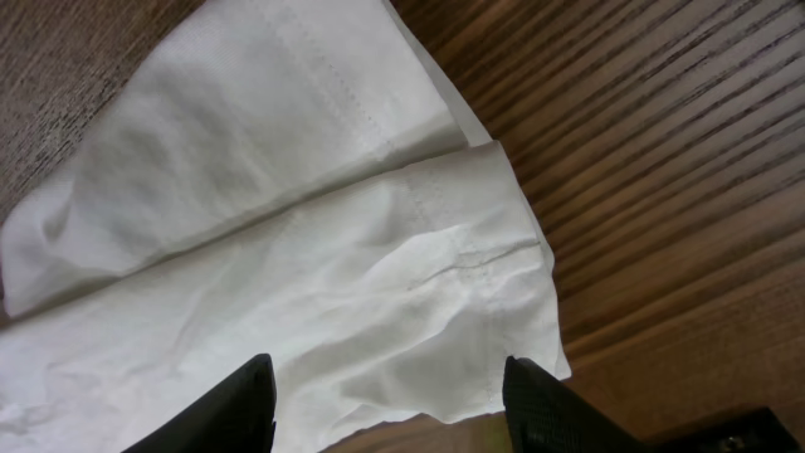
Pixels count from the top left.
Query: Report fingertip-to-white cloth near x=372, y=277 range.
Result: 2 inches.
